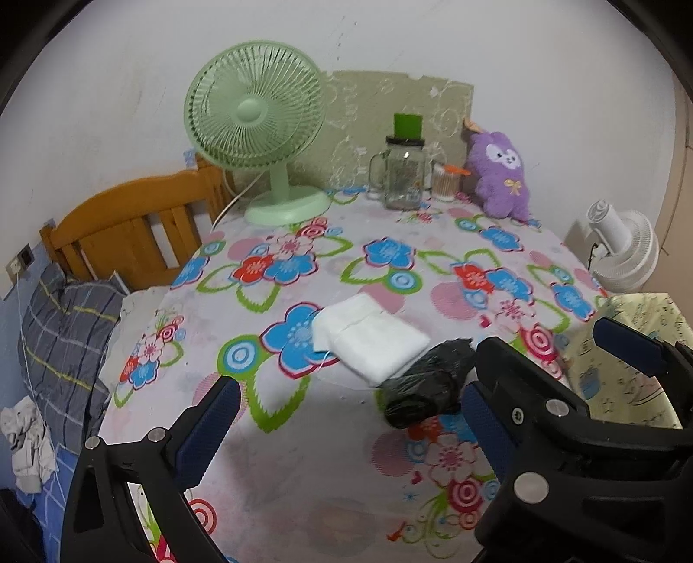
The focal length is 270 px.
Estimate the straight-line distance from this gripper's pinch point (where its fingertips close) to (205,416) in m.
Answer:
0.073

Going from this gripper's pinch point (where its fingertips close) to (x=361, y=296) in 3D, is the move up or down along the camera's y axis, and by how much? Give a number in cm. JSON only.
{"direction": "up", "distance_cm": 4.1}

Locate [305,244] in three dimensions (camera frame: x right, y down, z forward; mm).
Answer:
(-67, -89, 398)

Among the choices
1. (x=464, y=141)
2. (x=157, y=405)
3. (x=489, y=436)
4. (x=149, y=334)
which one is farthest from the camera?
(x=464, y=141)

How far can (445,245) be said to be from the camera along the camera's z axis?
0.389 m

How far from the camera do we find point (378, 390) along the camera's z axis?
0.218 meters

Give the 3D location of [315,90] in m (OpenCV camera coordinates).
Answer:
(-0.049, -0.301, 0.288)

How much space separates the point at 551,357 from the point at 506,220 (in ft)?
1.179

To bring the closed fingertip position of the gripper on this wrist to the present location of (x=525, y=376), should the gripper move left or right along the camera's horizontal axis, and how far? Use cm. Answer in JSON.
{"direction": "right", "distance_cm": 5.4}

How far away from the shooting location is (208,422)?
0.079 m

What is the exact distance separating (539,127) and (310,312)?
73.0 centimetres

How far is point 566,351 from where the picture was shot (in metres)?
0.204

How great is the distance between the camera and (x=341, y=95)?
0.443 meters

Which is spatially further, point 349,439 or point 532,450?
point 349,439

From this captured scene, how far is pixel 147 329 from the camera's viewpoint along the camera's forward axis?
27.0 cm

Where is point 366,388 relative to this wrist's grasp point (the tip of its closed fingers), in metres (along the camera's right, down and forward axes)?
(0.015, 0.039, 0.089)

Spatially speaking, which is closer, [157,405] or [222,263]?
[157,405]

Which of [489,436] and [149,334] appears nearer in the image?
[489,436]

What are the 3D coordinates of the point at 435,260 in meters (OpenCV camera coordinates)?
(0.121, -0.060, 0.360)

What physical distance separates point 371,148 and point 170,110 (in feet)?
1.672

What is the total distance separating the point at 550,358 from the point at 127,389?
18.25 inches

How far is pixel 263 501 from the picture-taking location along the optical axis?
147 mm

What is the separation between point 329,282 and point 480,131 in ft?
1.676

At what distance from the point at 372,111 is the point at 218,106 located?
0.342 metres

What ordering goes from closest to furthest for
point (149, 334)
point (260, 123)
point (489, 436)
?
point (489, 436), point (149, 334), point (260, 123)

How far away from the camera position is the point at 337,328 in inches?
9.29

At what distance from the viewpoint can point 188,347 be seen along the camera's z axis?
253mm
